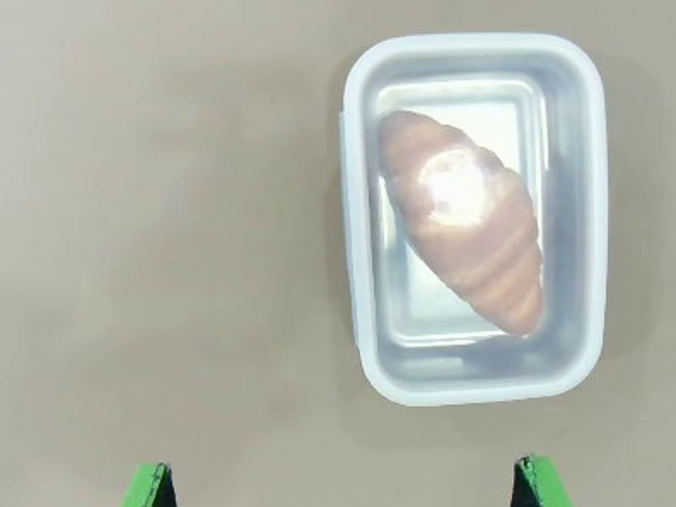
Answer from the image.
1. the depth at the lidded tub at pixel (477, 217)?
31.4 centimeters
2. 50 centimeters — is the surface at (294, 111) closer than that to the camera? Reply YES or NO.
YES
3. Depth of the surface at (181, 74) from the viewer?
35.2 centimeters
